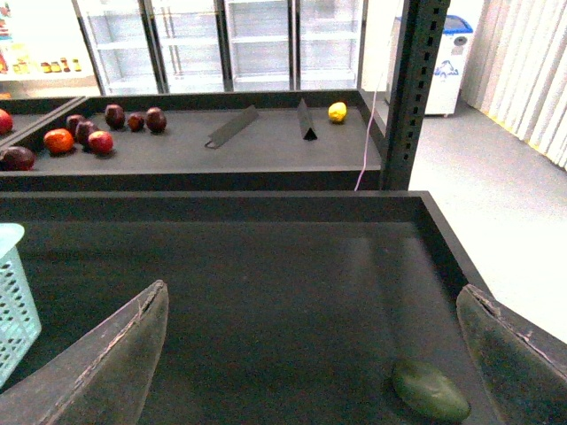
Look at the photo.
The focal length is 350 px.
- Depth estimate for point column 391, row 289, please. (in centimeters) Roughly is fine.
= 64
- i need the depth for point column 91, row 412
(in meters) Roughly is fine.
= 0.07
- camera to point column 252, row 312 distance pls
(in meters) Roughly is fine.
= 0.60
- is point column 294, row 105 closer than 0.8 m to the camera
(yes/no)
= no
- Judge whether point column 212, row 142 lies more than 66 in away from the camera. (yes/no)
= no
